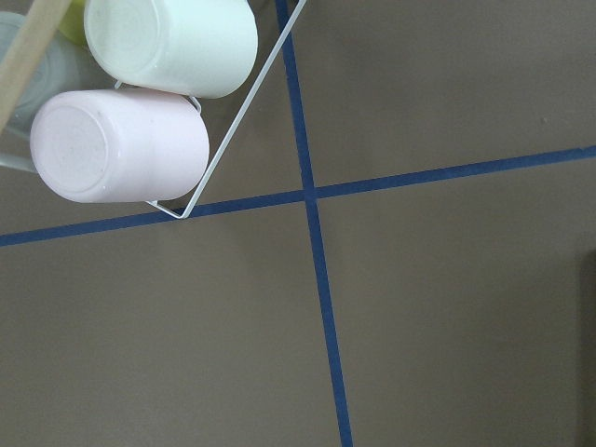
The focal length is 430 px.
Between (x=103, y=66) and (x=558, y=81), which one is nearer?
(x=103, y=66)

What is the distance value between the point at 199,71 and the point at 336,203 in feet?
0.56

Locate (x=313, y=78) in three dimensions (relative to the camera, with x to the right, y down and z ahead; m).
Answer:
(0.013, -0.127, 0.374)

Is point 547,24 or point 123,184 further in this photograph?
point 547,24

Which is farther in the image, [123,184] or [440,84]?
[440,84]

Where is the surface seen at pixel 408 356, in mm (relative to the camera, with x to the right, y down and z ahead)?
(95, 113, 375)

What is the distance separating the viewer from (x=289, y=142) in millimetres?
376

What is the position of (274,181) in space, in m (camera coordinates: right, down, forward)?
(-0.021, -0.039, 0.377)

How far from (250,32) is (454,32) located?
0.19m

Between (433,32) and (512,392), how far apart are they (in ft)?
1.04

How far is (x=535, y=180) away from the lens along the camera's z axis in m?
0.37

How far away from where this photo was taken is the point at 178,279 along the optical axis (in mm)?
381

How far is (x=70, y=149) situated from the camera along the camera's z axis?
22.1 centimetres

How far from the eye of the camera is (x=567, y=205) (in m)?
0.37

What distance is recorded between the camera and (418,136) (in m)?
0.37

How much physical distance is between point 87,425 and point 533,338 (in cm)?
39.9

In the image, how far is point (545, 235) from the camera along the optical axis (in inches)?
14.52

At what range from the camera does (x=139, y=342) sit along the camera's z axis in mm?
384

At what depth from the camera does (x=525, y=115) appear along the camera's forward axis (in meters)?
0.37

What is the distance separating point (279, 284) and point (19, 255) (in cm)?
23.5

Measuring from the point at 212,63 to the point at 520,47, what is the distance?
0.884 feet
